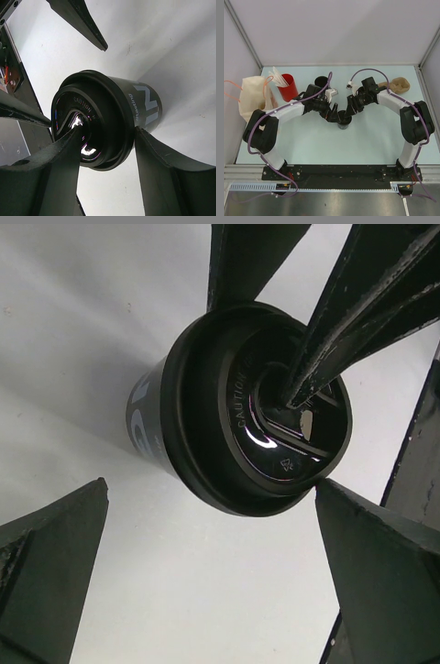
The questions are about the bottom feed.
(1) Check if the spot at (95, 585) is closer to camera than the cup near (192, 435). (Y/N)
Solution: N
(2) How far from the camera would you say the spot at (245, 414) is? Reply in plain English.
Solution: Measured from the camera, the spot at (245, 414) is 5.2 inches away.
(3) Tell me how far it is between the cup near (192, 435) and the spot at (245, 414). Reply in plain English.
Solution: The spot at (245, 414) lies at a distance from the cup near (192, 435) of about 0.8 inches.
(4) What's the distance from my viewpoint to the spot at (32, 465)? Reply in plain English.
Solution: The camera is separated from the spot at (32, 465) by 7.6 inches.
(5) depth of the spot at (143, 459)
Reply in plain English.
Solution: As far as I can tell, the spot at (143, 459) is 8.9 inches from the camera.
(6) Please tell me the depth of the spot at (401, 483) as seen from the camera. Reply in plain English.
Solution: The spot at (401, 483) sits 14.2 inches from the camera.
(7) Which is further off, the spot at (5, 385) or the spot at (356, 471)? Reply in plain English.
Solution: Looking at the spot at (5, 385) and the spot at (356, 471), the one further back is the spot at (356, 471).
